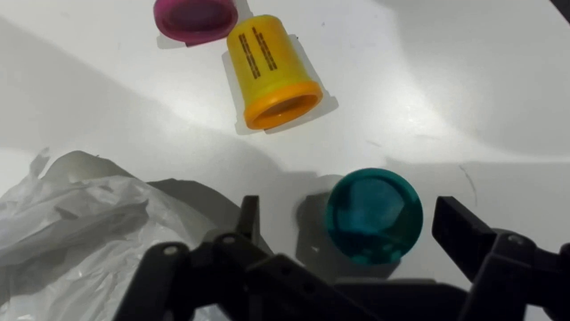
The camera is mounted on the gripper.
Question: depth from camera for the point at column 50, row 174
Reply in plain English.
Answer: I'd say 9.4 inches.

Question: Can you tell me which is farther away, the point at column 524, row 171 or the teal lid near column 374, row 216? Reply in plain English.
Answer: The point at column 524, row 171 sits farther back.

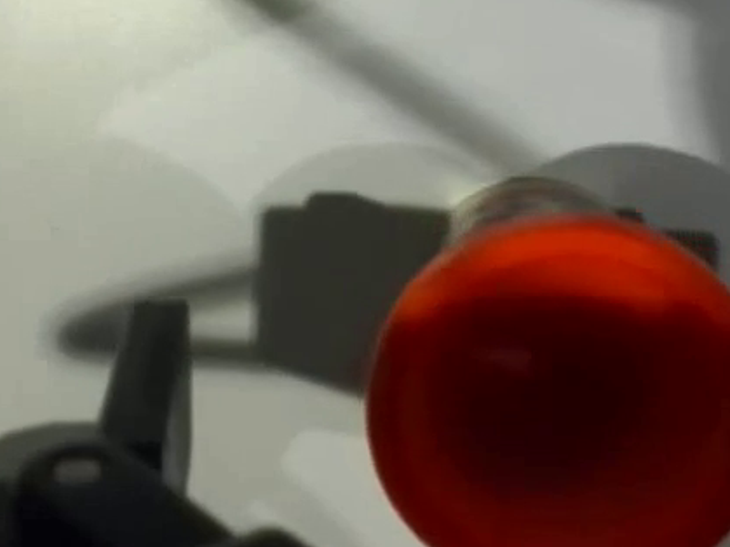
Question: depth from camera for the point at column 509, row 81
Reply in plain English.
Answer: I'd say 8.2 inches.

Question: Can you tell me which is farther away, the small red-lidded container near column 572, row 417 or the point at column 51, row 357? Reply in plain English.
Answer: The point at column 51, row 357 sits farther back.

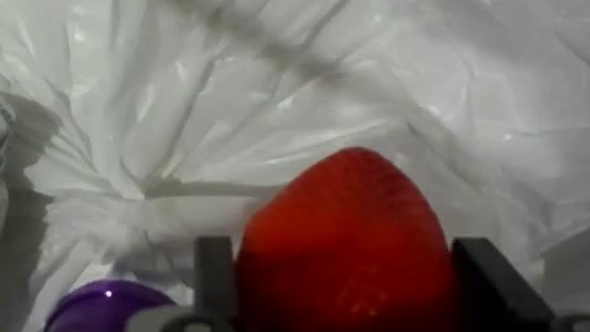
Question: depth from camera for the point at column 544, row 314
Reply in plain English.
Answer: I'd say 5.4 inches.

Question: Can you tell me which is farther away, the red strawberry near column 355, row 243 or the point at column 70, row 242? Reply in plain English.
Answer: The point at column 70, row 242 sits farther back.

